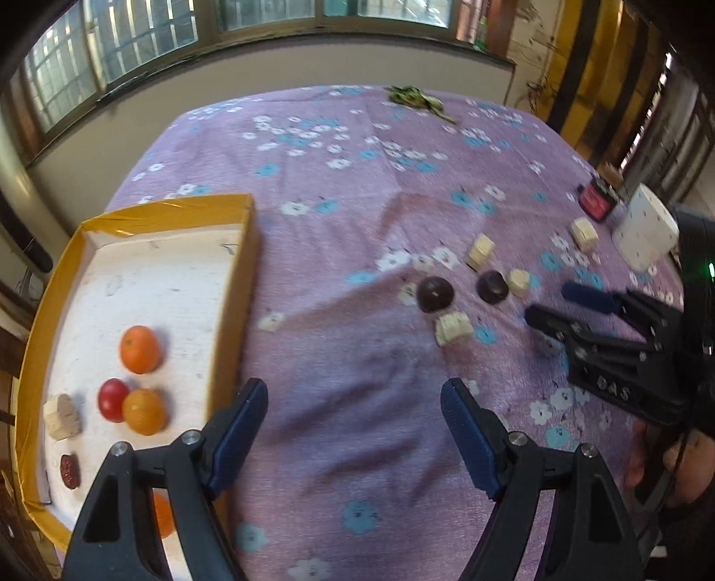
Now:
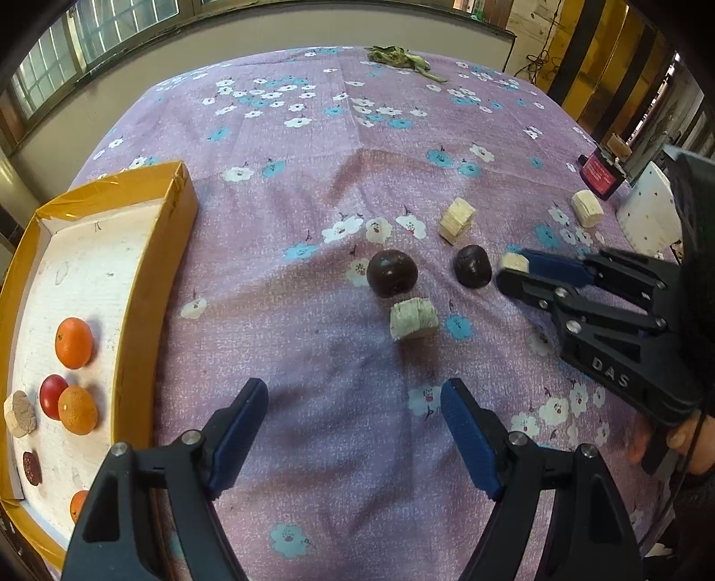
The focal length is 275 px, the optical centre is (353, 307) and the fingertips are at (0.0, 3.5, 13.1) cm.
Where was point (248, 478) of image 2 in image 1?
[325, 461]
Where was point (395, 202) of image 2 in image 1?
[431, 237]
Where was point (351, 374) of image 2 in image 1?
[407, 372]
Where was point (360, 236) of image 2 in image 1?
[409, 266]
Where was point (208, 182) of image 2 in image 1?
[266, 214]
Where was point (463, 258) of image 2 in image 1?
[485, 282]
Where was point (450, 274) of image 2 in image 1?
[476, 294]
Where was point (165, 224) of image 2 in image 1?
[244, 248]
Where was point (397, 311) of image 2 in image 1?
[442, 322]
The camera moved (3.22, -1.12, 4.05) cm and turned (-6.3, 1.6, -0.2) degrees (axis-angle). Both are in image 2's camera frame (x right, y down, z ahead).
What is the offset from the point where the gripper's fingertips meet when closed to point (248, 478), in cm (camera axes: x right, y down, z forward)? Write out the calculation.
Same point in image 1: (325, 461)
Lens distortion: too large to triangulate
Depth ≈ 11.3 cm
Right of the camera ≈ -5.3 cm
Down from the camera ≈ 8.7 cm
Offset = (right, down, depth) - fingertips = (-5.3, 8.7, 11.3) - (0.0, 3.5, 13.1) = (-5.3, 5.2, -1.8) cm
Would closing now pinch that exact spot? no
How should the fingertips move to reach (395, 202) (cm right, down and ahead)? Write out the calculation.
Same point in image 1: (431, 237)
Lens distortion: too large to triangulate
Depth ≈ 18.2 cm
Right of the camera ≈ 3.0 cm
Down from the camera ≈ -7.4 cm
Offset = (right, down, depth) - fingertips = (3.0, -7.4, 18.2) - (0.0, 3.5, 13.1) = (3.0, -10.9, 5.1) cm
Would closing now pinch that exact spot? no
